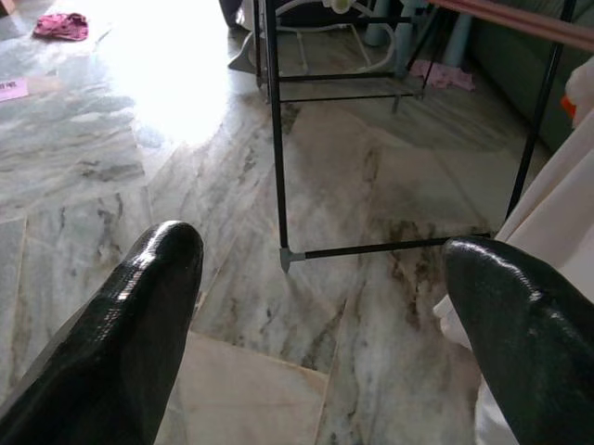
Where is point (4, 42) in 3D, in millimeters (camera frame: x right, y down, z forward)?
(-1199, -728, 1509)

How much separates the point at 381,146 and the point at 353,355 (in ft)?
2.201

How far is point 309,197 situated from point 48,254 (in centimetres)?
65.5

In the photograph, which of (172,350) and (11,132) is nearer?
(172,350)

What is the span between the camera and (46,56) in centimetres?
145.4

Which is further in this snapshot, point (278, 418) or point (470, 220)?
point (470, 220)

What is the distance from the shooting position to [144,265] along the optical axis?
74 millimetres

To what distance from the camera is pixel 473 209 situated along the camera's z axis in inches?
40.38

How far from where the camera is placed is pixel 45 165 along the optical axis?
1070 mm

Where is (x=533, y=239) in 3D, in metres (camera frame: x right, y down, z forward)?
(0.284, 0.021, 0.457)

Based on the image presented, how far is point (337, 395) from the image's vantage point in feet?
2.340

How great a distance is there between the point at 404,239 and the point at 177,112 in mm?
842

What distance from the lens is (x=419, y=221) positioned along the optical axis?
3.261 ft

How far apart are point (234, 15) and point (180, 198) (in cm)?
94.7

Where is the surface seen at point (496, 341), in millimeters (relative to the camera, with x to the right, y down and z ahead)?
(41, 25, 80)

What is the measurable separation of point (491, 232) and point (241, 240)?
64.7 cm

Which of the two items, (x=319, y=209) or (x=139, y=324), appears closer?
(x=139, y=324)

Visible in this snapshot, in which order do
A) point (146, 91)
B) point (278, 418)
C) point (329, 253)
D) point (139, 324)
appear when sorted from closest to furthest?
1. point (139, 324)
2. point (278, 418)
3. point (329, 253)
4. point (146, 91)

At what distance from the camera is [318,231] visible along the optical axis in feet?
3.138

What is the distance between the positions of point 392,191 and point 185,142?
0.641 meters

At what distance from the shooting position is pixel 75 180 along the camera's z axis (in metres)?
1.036

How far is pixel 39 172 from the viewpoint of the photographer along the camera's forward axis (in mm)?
1050

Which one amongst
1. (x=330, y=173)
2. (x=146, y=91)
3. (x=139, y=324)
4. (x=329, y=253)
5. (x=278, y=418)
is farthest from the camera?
(x=146, y=91)
